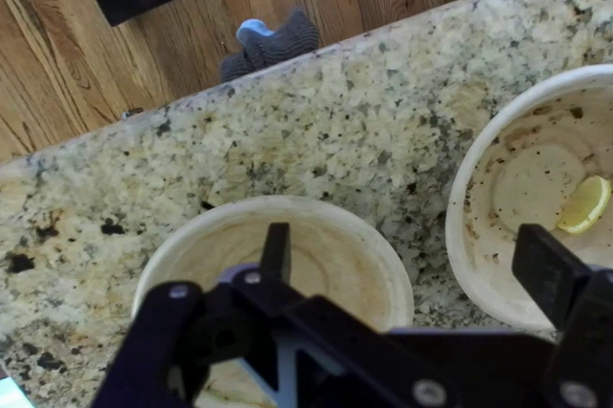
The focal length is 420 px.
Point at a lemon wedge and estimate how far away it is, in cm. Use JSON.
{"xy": [582, 210], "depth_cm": 35.6}
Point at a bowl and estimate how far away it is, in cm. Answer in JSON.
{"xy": [597, 120], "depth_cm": 33.7}
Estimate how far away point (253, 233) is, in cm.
34.2
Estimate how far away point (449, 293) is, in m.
0.388
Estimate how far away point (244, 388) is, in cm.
35.5
